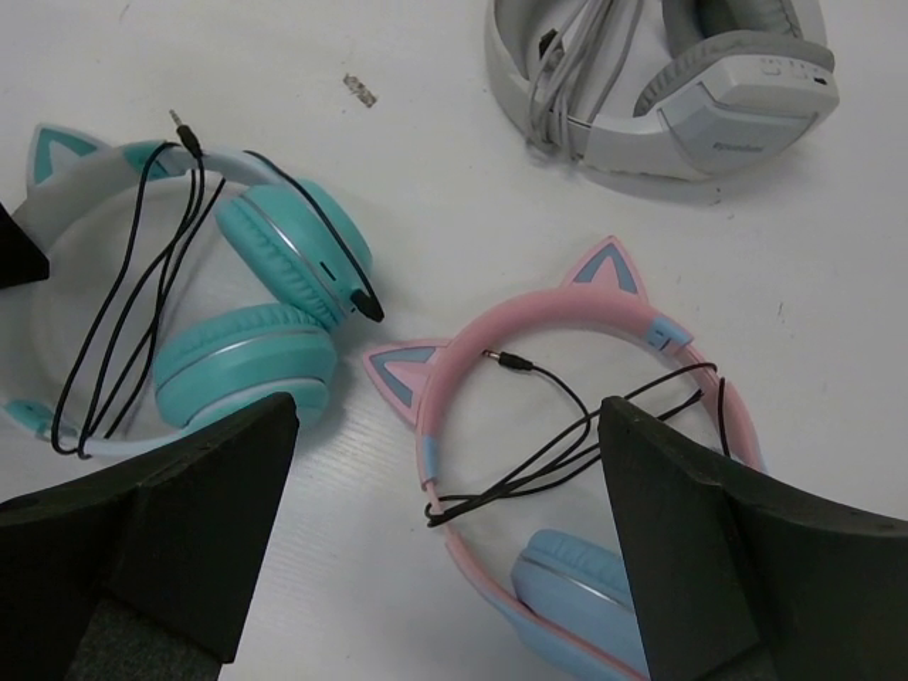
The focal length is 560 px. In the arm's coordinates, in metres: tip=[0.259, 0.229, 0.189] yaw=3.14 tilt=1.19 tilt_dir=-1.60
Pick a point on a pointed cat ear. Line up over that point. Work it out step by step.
Pointed cat ear: pixel (399, 369)
Spot straight below the gripper: (440, 466)
Offset right in the image ~ -0.023 m
Offset up in the image ~ 0.049 m
Image right, in the arm's axes = (cos(yaw), sin(yaw)) = (cos(3.14), sin(3.14)) = (-1.000, 0.002)
Image up, in the arm's axes = (-sin(yaw), cos(yaw)) = (-0.002, -1.000)
Move = offset right * image right + offset up * image up = -0.023 * (-1.000, 0.002) + 0.049 * (-0.002, -1.000) = (0.023, -0.049) m
New position = tip + move = (0.259, 0.229) + (0.023, -0.049) = (0.282, 0.180) m
Length of the move = sqrt(0.023**2 + (-0.049)**2) = 0.054 m
Lined up before the move (within 0.02 m)? 0.054 >= 0.02, so no
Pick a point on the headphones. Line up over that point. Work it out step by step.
Headphones: pixel (745, 88)
Spot straight below the gripper: (440, 466)
Offset right in the image ~ 0.163 m
Offset up in the image ~ 0.193 m
Image right, in the arm's axes = (cos(yaw), sin(yaw)) = (cos(3.14), sin(3.14)) = (-1.000, 0.002)
Image up, in the arm's axes = (-sin(yaw), cos(yaw)) = (-0.002, -1.000)
Move = offset right * image right + offset up * image up = 0.163 * (-1.000, 0.002) + 0.193 * (-0.002, -1.000) = (-0.163, -0.193) m
New position = tip + move = (0.259, 0.229) + (-0.163, -0.193) = (0.096, 0.036) m
Length of the move = sqrt((-0.163)**2 + (-0.193)**2) = 0.253 m
Lined up before the move (within 0.02 m)? 0.253 >= 0.02, so no
